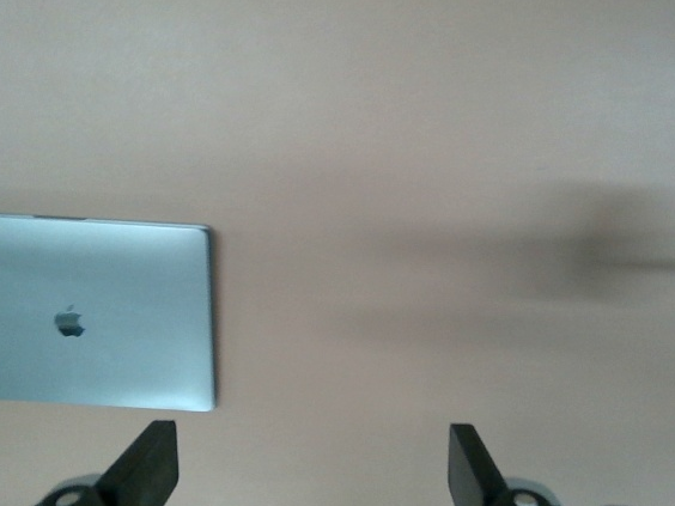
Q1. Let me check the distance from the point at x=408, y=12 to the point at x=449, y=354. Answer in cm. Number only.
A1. 34.4

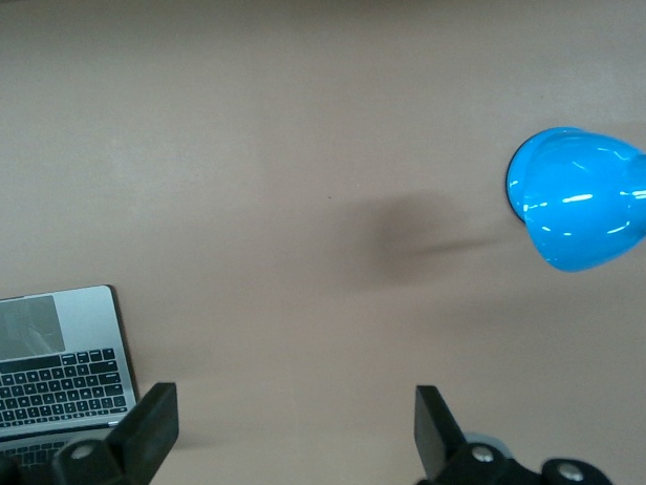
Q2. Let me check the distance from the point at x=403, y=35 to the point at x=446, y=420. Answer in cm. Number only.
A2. 52.3

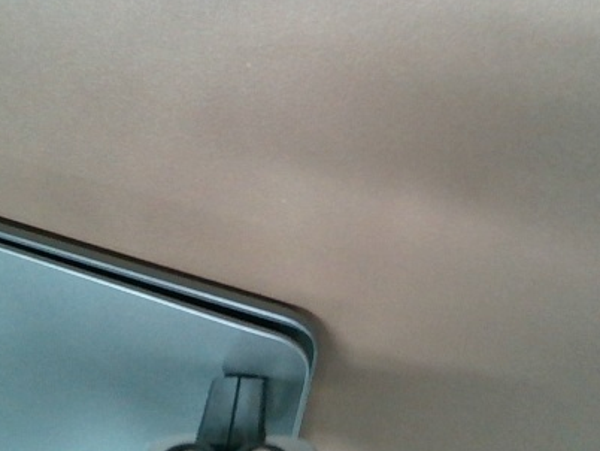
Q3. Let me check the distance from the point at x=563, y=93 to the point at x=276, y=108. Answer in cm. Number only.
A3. 6.6

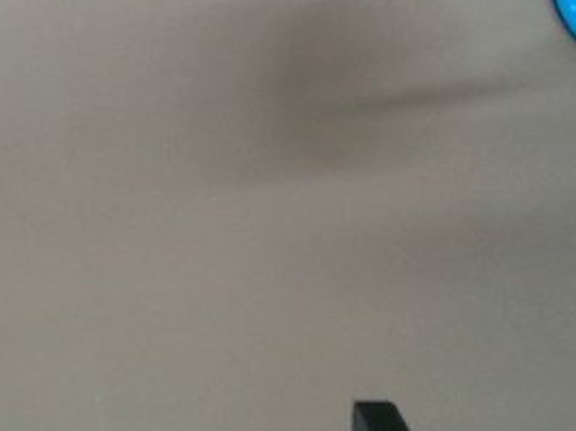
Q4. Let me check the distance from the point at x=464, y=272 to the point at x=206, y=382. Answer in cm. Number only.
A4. 19.6

